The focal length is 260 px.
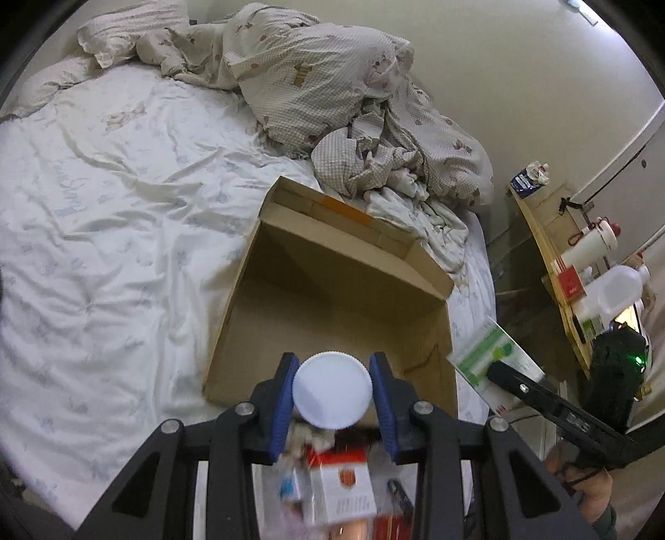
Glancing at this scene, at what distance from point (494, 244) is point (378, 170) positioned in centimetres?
90.8

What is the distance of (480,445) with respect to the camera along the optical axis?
0.195ft

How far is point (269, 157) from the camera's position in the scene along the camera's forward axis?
478mm

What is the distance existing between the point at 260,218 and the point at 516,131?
1074 millimetres

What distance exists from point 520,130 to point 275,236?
1.079m

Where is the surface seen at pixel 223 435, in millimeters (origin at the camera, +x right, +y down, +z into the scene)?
(-32, 42, 61)

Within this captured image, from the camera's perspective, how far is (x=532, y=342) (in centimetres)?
97.9

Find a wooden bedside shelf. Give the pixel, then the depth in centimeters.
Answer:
[539, 227], 65.6 centimeters

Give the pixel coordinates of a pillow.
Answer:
(128, 29)

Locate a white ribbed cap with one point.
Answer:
(332, 391)

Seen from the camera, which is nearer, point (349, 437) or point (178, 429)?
point (178, 429)

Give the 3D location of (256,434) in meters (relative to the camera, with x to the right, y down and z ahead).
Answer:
(-0.024, 0.044, 0.067)

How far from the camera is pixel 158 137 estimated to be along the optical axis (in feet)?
1.198

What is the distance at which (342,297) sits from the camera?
1.165 feet

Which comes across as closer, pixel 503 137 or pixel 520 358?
pixel 520 358

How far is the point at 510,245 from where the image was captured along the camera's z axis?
100.5 cm

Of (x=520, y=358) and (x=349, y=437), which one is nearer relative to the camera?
(x=520, y=358)

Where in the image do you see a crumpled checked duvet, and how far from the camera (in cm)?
[332, 91], 43.1 cm

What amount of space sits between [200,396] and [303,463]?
129mm

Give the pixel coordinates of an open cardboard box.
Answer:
(332, 299)

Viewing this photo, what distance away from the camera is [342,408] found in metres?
0.096

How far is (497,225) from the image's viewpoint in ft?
3.198
